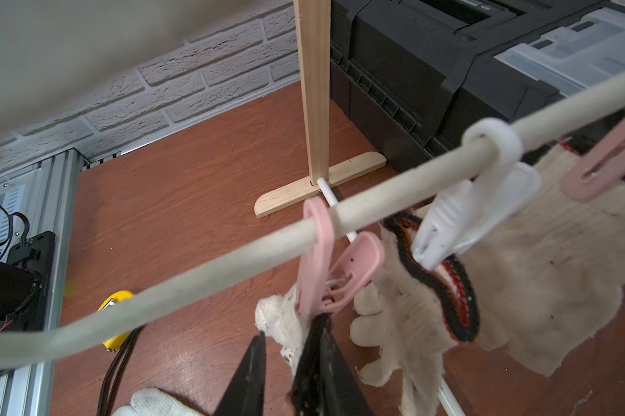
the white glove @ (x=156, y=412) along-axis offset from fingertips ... 0.078 m
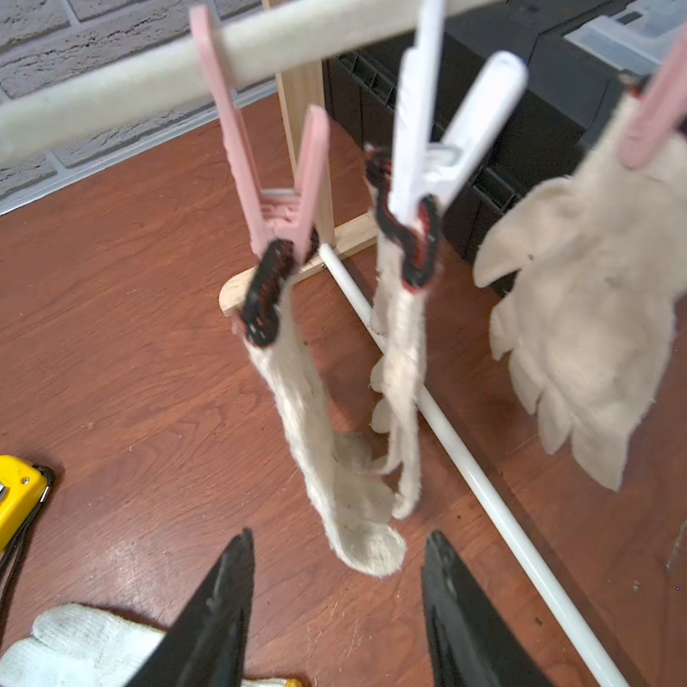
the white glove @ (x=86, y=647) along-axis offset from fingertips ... 0.075 m
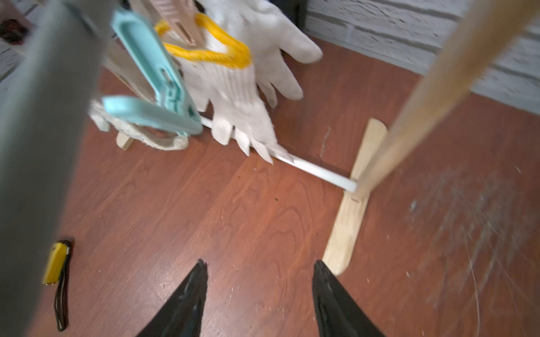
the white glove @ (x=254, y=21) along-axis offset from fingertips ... 0.137 m
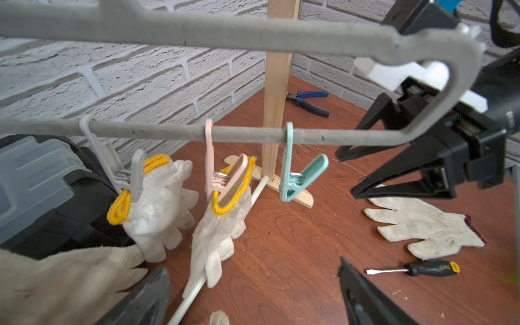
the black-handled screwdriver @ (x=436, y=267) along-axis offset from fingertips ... 0.150 m
